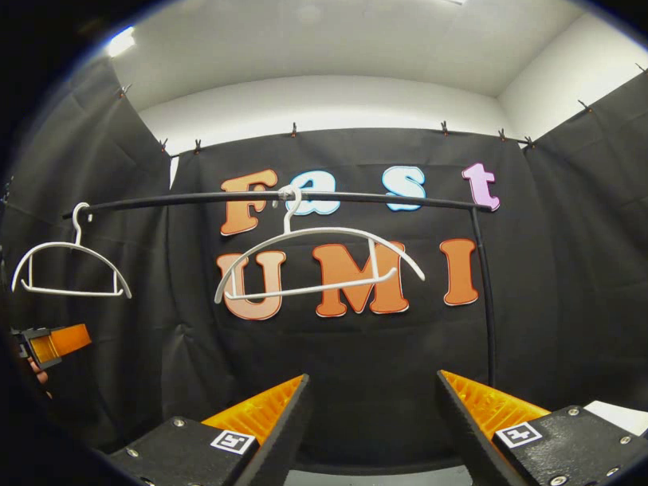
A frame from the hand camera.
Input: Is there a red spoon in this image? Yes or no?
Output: no
Input: How far back from the lens is the point at (250, 221)?
Output: 44.2 inches
Input: Measure how far the point at (545, 168) and the point at (227, 260) are from each other.
Output: 69.2 inches
